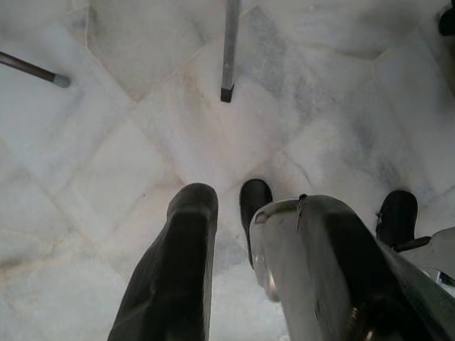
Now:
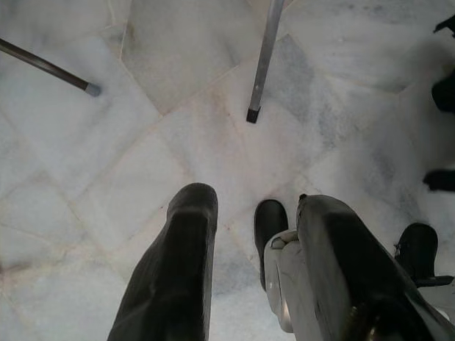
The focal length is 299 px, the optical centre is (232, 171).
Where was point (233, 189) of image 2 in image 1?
[213, 171]
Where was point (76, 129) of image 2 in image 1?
[50, 123]
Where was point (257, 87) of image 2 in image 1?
[227, 64]
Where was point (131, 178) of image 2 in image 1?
[110, 168]
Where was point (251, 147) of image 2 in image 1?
[228, 127]
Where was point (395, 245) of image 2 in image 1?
[377, 214]
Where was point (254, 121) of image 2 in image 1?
[229, 100]
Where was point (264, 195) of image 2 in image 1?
[245, 175]
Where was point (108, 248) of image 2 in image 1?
[95, 239]
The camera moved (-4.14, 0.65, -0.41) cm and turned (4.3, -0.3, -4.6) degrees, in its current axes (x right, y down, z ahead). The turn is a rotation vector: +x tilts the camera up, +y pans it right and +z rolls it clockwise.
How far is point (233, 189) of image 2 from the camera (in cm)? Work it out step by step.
Same point in image 1: (213, 171)
Lens distortion: small
With the camera's turn undone = (213, 171) rotated by (-4.3, 0.3, 4.6) degrees = (214, 192)
Shift in x = 214 − 233 = -19 px
Pixels from centre = 214 − 232 = -18 px
Depth = (focal length × move right − pixels from centre × move ahead) / shift = (299 × (-4.14) − (-18) × (-0.41)) / (-19) = (-1237.86 − 7.38) / (-19) = -1245.24 / (-19) = 65.5 cm
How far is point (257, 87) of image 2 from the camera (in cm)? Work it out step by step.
Same point in image 1: (227, 64)
Lens distortion: small
With the camera's turn undone = (227, 64) rotated by (-4.3, 0.3, 4.6) degrees = (236, 89)
Shift in x = 236 − 257 = -21 px
Pixels from centre = 236 − 232 = 4 px
Depth = (focal length × move right − pixels from centre × move ahead) / shift = (299 × (-4.14) − 4 × (-0.41)) / (-21) = (-1237.86 − (-1.64)) / (-21) = -1236.22 / (-21) = 58.9 cm
